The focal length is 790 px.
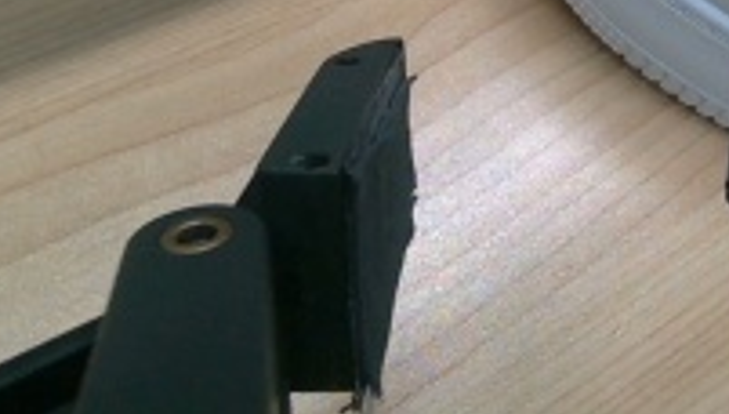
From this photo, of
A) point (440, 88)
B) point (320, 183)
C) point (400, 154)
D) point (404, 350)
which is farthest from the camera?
point (440, 88)

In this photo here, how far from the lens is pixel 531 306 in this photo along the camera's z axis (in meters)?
0.16

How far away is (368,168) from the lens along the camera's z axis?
0.08 m

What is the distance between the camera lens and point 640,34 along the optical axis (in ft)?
0.57

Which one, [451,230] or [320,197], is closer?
[320,197]

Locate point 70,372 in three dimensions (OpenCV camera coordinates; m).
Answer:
(-0.025, 0.014, 0.078)

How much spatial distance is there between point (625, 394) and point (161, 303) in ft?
0.37

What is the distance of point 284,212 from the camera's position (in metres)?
0.08

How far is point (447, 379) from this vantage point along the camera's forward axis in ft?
0.51

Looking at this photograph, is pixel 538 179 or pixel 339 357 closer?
pixel 339 357

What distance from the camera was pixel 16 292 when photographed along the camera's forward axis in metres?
0.16

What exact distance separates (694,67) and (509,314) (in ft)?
0.23

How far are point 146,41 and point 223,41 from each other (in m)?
0.02

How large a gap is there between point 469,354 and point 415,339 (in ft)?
0.04

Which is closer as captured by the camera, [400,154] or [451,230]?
[400,154]

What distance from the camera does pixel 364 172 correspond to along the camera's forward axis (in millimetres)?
84

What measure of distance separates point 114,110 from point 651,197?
0.385 feet

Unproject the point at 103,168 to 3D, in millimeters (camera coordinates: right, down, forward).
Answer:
(-51, -8, 169)

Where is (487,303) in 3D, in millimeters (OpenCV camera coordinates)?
(25, 19, 161)

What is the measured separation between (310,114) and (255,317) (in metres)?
0.03

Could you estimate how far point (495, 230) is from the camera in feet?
0.55

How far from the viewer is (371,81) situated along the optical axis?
9.8cm

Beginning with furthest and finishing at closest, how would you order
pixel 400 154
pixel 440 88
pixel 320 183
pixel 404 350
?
pixel 440 88 > pixel 404 350 > pixel 400 154 > pixel 320 183
